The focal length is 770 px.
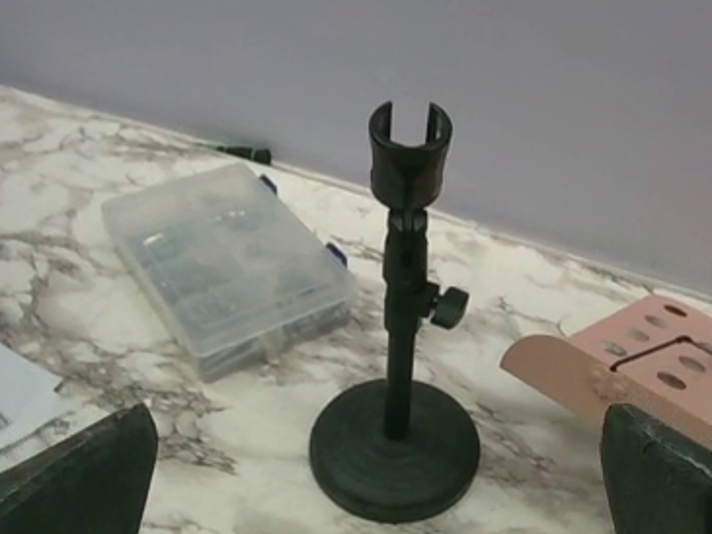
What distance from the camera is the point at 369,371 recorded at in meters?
0.57

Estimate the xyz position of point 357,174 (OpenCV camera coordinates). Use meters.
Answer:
(0.003, -0.090, 0.764)

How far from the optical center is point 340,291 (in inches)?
22.91

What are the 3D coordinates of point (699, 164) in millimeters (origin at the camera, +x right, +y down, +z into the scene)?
(271, -81, 593)

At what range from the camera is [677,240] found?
634mm

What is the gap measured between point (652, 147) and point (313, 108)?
1.038 ft

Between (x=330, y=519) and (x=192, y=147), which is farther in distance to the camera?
(x=192, y=147)

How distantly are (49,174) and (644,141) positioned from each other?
55.4 cm

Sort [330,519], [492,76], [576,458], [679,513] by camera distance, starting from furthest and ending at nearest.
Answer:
[492,76]
[576,458]
[330,519]
[679,513]

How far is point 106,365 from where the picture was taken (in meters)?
0.57

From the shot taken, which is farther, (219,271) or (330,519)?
(219,271)

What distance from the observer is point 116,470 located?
0.13 m

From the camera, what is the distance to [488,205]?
70.8 cm

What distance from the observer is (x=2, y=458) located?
502 mm

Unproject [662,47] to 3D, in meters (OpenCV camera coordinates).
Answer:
(0.227, -0.162, 0.563)

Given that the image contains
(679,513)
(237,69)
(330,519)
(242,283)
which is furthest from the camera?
(237,69)

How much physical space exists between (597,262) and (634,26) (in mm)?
203

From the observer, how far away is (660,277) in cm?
65.4

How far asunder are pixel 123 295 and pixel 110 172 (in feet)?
0.63

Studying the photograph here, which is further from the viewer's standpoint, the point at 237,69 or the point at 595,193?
the point at 237,69

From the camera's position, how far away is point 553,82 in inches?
24.33

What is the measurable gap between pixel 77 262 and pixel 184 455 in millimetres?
237

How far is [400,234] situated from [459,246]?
30.6cm
